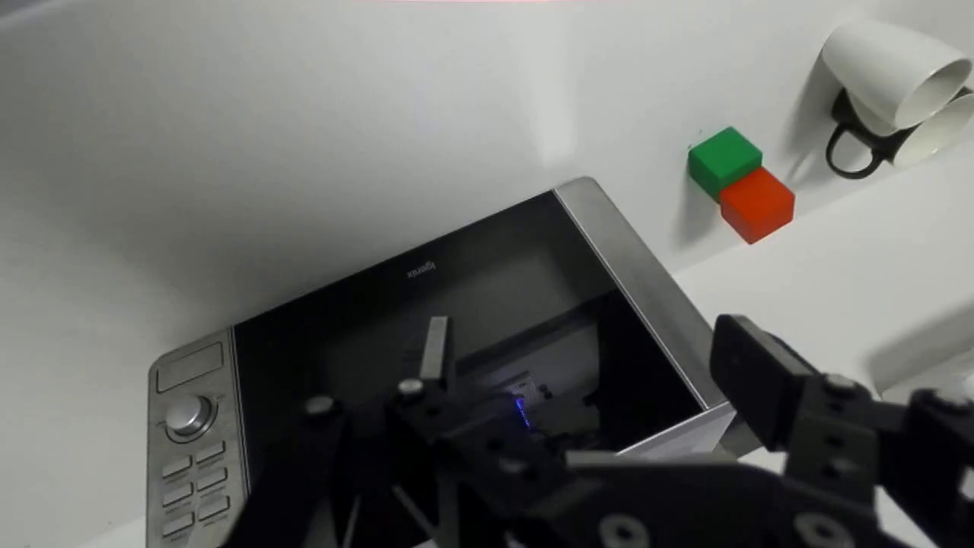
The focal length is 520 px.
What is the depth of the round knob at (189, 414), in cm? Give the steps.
Real span ≈ 3.3 cm
Edges: (170, 405), (206, 423)
Span in pixels = √((206 - 170)² + (423 - 405)²) = 40 px
Depth = focal length × real span / span in pixels = 520 × 3.3 / 40 = 42.9 cm
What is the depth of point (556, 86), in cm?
41.0
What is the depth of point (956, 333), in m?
0.612
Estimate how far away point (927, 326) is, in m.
0.622
